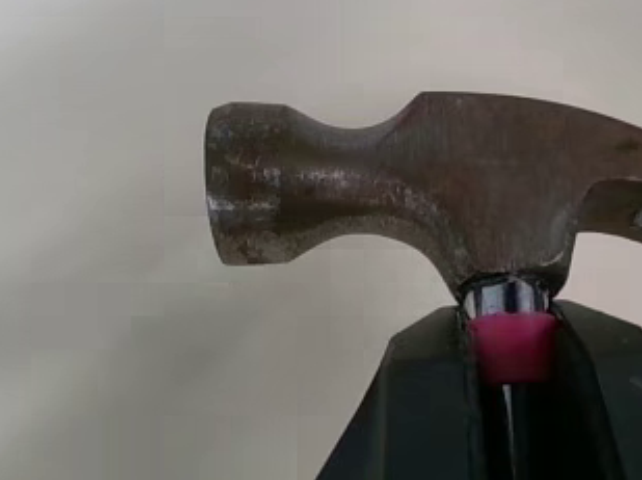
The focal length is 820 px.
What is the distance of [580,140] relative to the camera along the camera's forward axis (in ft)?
0.319

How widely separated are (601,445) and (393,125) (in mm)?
49

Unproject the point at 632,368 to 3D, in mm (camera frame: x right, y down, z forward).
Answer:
(29, 12, 73)

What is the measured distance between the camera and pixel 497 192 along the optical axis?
9.6cm

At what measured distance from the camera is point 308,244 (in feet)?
0.340

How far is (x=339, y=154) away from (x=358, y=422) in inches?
1.37

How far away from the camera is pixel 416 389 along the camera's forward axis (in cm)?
7.6

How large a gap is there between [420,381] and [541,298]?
0.075 ft

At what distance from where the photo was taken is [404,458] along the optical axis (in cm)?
6.6

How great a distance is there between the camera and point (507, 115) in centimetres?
9.9

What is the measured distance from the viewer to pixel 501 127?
9.9 cm

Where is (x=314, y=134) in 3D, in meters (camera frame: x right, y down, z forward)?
(0.000, -0.013, 0.100)

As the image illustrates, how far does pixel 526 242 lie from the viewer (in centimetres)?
9.4

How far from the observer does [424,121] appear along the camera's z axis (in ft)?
0.327

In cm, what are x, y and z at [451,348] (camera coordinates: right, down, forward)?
(1.4, 1.1, 8.4)
